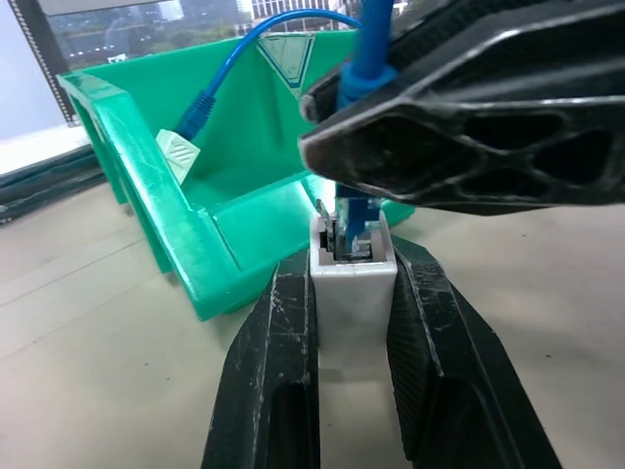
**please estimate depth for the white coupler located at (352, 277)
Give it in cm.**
7.3 cm

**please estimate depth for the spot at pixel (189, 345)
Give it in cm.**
11.8 cm

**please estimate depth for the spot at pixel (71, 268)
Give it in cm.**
17.0 cm

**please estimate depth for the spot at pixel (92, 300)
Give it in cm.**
14.7 cm

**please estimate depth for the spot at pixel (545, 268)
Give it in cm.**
12.5 cm

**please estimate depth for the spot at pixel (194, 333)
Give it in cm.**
12.3 cm

